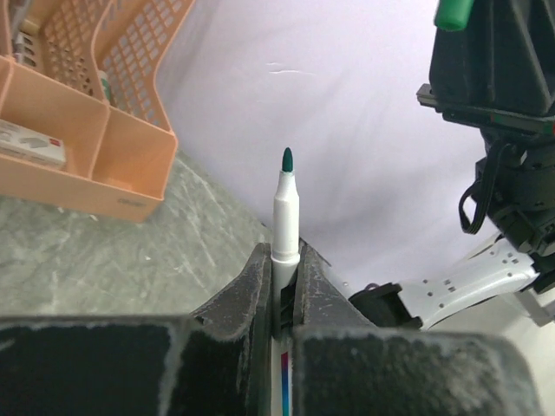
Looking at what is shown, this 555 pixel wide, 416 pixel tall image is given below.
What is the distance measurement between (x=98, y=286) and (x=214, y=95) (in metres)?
0.402

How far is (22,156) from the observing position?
1.091 ft

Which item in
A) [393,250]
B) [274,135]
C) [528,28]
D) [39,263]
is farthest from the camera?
[393,250]

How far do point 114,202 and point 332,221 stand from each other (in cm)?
42.8

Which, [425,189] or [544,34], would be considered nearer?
[544,34]

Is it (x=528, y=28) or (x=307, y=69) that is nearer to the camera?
(x=528, y=28)

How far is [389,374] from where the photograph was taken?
0.101ft

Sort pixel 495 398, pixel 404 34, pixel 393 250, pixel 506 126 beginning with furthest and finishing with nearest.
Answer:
pixel 393 250, pixel 404 34, pixel 506 126, pixel 495 398

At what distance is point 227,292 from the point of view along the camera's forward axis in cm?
9.5

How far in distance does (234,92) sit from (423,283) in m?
0.429

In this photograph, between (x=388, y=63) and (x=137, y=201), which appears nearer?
(x=137, y=201)

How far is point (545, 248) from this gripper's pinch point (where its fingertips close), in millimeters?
241

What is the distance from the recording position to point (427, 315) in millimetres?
426

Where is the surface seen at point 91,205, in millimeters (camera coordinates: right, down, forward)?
(-185, -2, 387)

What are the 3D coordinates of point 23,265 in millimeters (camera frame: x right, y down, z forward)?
(-199, 46, 308)

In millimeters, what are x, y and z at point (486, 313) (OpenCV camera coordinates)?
(591, 299, 1011)

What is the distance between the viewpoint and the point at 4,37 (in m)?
0.334

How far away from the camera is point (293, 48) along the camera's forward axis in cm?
60.1

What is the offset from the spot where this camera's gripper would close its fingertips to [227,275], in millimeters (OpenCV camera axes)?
(-70, 70, 351)

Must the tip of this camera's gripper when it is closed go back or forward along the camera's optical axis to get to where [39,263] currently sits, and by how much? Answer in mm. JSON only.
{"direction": "forward", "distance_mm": 170}

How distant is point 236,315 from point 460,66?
0.486 feet

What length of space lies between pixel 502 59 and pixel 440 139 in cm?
53.1

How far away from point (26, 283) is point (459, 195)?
654 mm

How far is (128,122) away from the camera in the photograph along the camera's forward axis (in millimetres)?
400

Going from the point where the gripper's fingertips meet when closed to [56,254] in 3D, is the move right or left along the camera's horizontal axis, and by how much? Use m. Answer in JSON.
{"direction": "left", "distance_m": 0.195}

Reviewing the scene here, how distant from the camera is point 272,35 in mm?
596

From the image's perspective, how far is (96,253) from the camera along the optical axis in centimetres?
36.8
